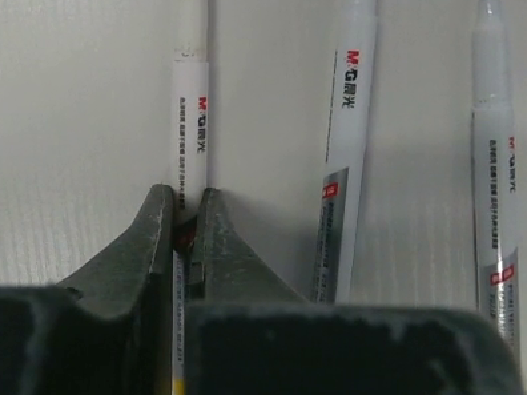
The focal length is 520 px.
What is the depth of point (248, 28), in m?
0.141
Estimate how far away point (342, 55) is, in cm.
14.0
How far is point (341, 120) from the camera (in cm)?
14.2
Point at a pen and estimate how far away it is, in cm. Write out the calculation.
Position in the image: (355, 15)
Endpoints: (332, 85), (371, 88)
Apparent size = √((371 - 332)² + (88 - 85)²) = 39 px
Physical size ≈ 1.0 cm
Distance from the camera = focal length × physical size / apparent size = 520 × 1.0 / 39 = 13.3 cm
